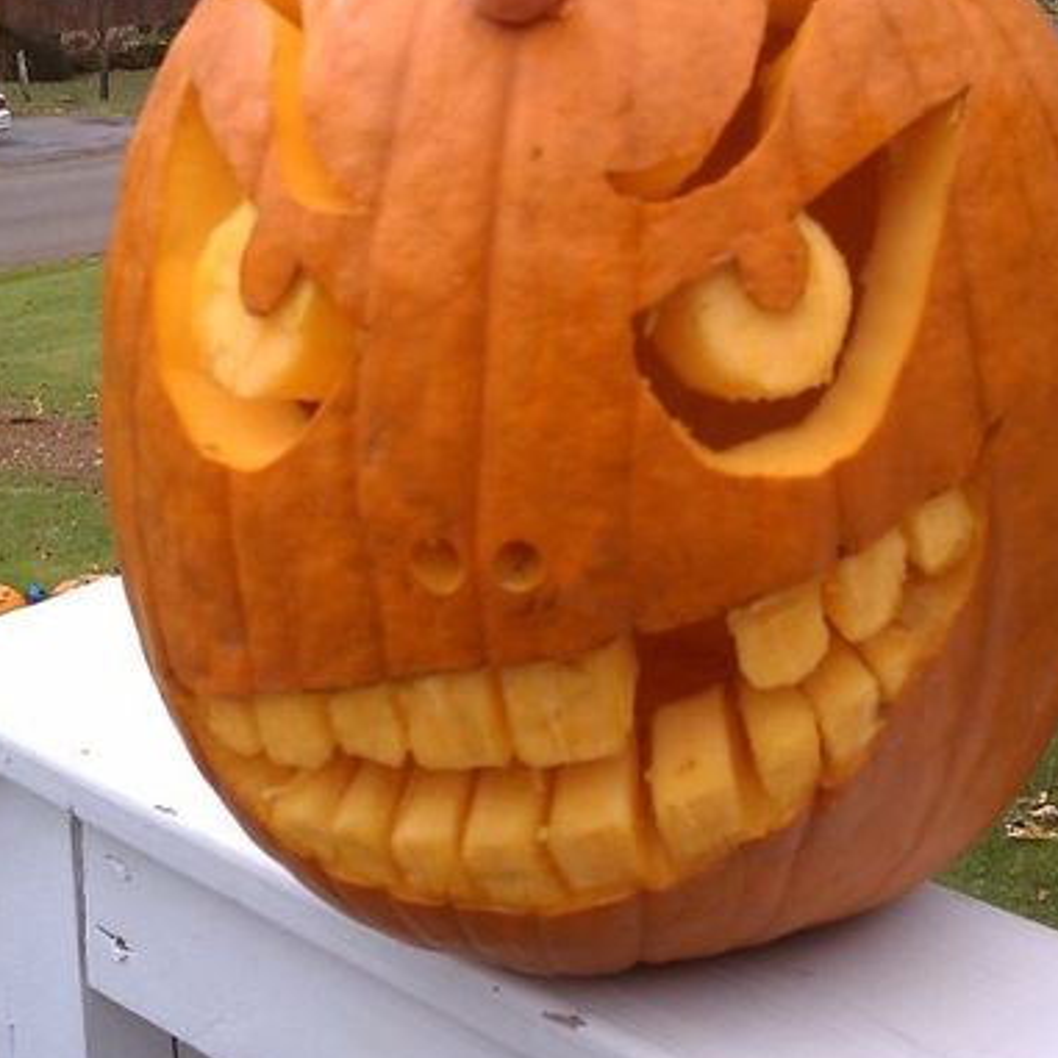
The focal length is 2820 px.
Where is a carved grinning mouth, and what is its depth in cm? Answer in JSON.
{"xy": [601, 740], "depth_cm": 79.8}
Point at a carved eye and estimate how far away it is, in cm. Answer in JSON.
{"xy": [798, 270], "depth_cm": 79.6}
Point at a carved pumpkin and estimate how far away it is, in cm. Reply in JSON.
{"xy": [606, 315], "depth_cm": 79.2}
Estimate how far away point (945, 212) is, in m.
0.825
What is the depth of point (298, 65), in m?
0.856
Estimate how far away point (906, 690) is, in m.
0.812
